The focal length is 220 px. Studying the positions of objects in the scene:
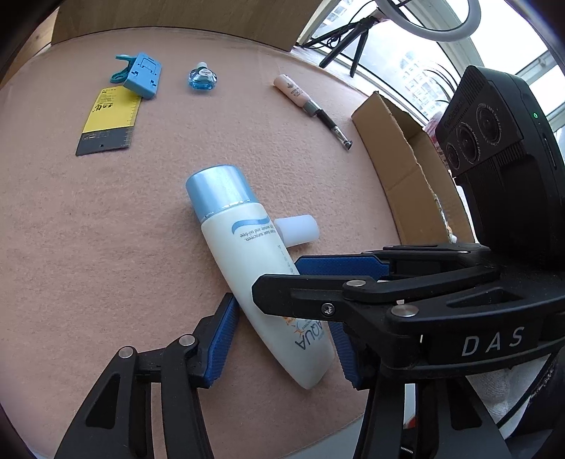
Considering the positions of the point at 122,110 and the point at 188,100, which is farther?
the point at 188,100

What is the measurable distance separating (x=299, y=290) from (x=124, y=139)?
0.543ft

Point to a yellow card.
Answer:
[108, 122]

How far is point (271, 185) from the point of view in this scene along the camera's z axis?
0.561 ft

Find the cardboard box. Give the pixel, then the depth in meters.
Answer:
[406, 170], 0.218 meters

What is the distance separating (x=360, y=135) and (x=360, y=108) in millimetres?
46

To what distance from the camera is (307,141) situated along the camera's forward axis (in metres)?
0.216

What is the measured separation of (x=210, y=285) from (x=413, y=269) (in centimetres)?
12.3

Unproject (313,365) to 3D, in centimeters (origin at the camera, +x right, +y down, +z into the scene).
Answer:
(1.7, 7.1, 10.8)

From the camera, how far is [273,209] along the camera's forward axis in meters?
0.164

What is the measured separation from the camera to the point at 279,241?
0.117 m

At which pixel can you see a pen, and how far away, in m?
(334, 129), 0.245 m

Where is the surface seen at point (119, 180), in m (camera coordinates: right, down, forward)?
(-0.112, -0.041, 0.113)

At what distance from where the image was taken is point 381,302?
0.197 ft

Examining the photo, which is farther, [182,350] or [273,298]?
[273,298]

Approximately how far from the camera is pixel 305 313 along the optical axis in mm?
81

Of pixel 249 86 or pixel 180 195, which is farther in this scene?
pixel 249 86

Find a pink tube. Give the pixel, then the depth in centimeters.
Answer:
(295, 94), 22.5 centimeters

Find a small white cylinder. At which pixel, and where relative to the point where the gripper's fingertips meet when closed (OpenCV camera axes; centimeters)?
(300, 230), offset (1.2, -4.3, 2.4)

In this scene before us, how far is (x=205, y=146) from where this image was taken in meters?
0.155

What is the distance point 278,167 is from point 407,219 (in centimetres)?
15.9

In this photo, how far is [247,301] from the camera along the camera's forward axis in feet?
0.349

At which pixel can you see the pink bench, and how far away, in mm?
(106,247), 98 mm
